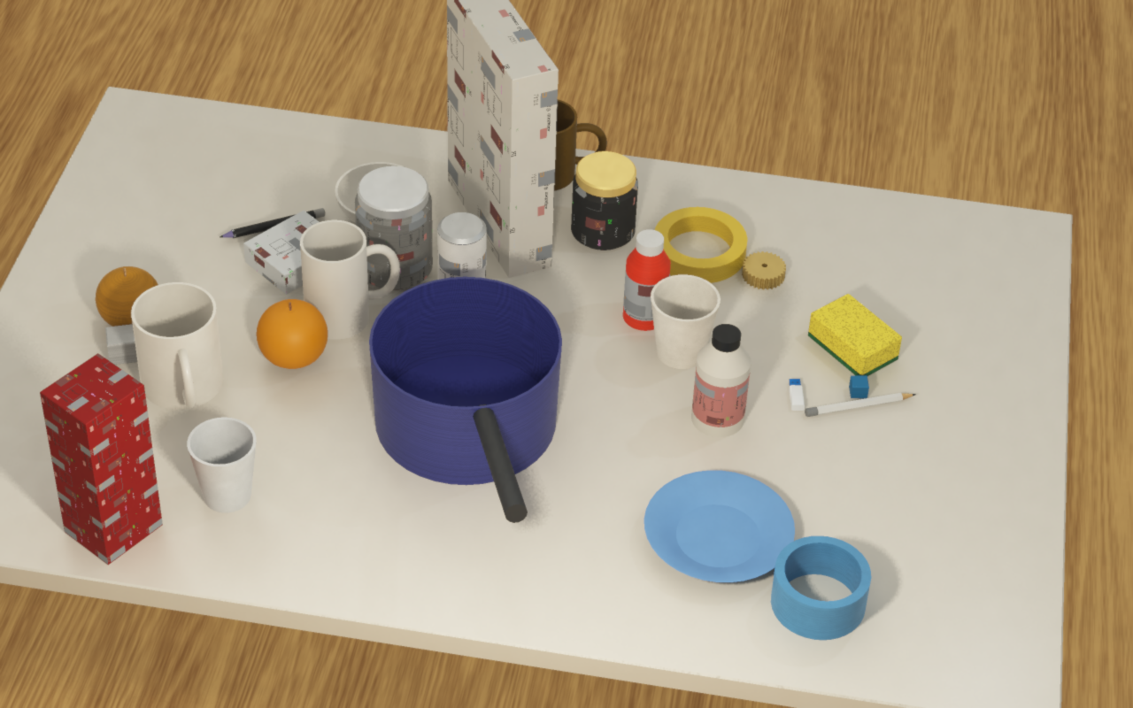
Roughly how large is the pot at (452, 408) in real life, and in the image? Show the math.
Real size ~ 22.9 cm
Edges: (429, 479), (496, 281)
Apparent size = sqrt((496 - 429)**2 + (479 - 281)**2) = 209 px
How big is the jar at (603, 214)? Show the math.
Real size ~ 11.3 cm
Edges: (602, 250), (607, 152)
Apparent size = sqrt((607 - 602)**2 + (250 - 152)**2) = 98 px
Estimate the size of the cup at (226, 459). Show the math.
Real size ~ 9.5 cm
Edges: (214, 419), (242, 507)
Apparent size = sqrt((242 - 214)**2 + (507 - 419)**2) = 92 px
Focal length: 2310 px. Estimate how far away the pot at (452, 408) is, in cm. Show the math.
Distance = focal length * real size / apparent size = 2310 * 22.9 / 209 = 253.1 cm
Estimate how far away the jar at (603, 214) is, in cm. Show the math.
Distance = focal length * real size / apparent size = 2310 * 11.3 / 98 = 266.4 cm
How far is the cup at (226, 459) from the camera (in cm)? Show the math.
Distance = focal length * real size / apparent size = 2310 * 9.5 / 92 = 238.5 cm
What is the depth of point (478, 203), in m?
2.668
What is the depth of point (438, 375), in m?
2.509
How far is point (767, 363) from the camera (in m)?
2.546
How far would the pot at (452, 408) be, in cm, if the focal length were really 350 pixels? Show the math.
Distance = focal length * real size / apparent size = 350 * 22.9 / 209 = 38.3 cm
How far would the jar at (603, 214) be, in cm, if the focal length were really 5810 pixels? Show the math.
Distance = focal length * real size / apparent size = 5810 * 11.3 / 98 = 669.9 cm
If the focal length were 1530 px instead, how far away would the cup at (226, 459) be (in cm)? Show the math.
Distance = focal length * real size / apparent size = 1530 * 9.5 / 92 = 158.0 cm
